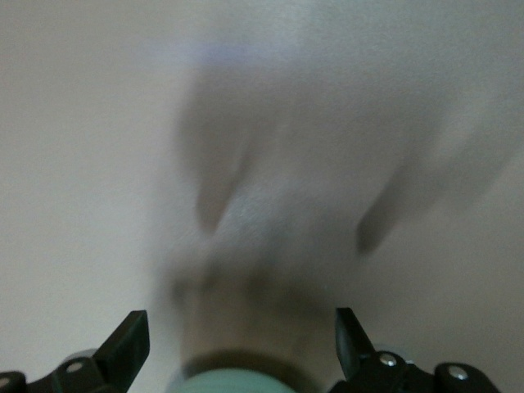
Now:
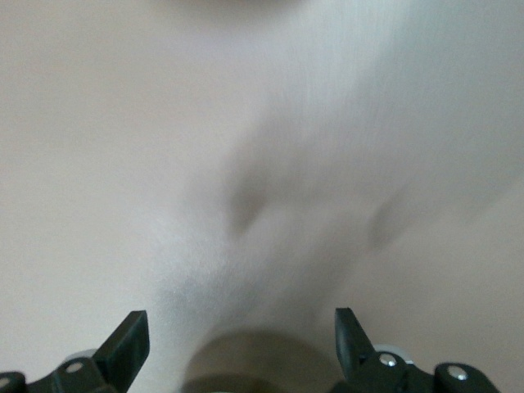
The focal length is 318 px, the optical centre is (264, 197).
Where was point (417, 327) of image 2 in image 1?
[404, 278]
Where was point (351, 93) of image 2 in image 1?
[272, 21]
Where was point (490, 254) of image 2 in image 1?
[476, 185]
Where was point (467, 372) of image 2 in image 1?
on the gripper
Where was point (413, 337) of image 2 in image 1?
[401, 289]
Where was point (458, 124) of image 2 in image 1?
[414, 32]
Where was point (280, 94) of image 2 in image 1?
[187, 42]
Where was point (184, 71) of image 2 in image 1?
[69, 38]
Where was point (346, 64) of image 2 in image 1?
out of view
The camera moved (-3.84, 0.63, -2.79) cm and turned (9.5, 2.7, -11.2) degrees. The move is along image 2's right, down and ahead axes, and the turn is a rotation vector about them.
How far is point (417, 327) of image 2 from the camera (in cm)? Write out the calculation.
Same point in image 1: (404, 278)
Lens distortion: small
Without the rotation = (404, 278) rotated by (-9.5, -2.7, 11.2) degrees = (371, 361)
Shift in x = 371 − 417 = -46 px
Pixels from centre = 371 − 264 = 107 px
Depth = (focal length × move right − pixels from centre × move ahead) ÷ shift = (318 × (-3.84) − 107 × (-2.79)) ÷ (-46) = (-1221.12 − (-298.53)) ÷ (-46) = -922.59 ÷ (-46) = 20.1 cm
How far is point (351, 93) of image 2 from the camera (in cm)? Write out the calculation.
Same point in image 1: (272, 21)
Lens distortion: small
Without the rotation = (272, 21) rotated by (-9.5, -2.7, 11.2) degrees = (284, 88)
Shift in x = 284 − 351 = -67 px
Pixels from centre = 284 − 264 = 20 px
Depth = (focal length × move right − pixels from centre × move ahead) ÷ shift = (318 × (-3.84) − 20 × (-2.79)) ÷ (-67) = (-1221.12 − (-55.8)) ÷ (-67) = -1165.32 ÷ (-67) = 17.4 cm
